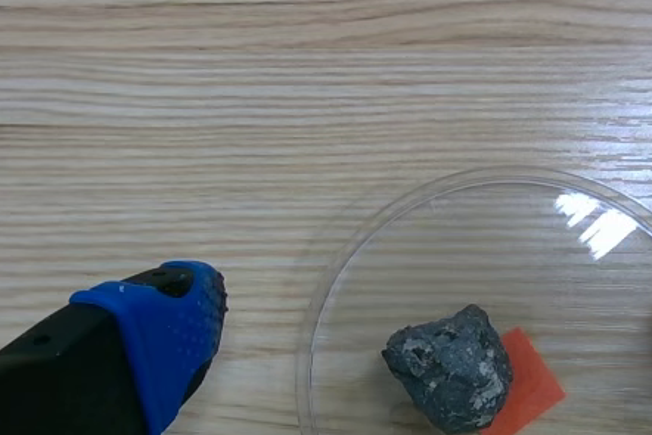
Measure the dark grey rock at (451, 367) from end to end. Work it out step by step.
Real size: about 2.4 cm
Edges: (429, 323), (481, 428)
Size in the image = sqrt((481 - 429)^2 + (428 - 323)^2) = 117 px
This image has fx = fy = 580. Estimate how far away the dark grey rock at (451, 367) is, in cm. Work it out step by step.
Depth = focal length * real size / size in the image = 580 * 2.4 / 117 = 11.9 cm
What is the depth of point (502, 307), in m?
0.13
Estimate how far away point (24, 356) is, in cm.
7.5
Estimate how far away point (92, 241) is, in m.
0.14
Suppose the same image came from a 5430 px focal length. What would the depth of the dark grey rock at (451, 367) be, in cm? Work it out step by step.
Depth = focal length * real size / size in the image = 5430 * 2.4 / 117 = 111.4 cm
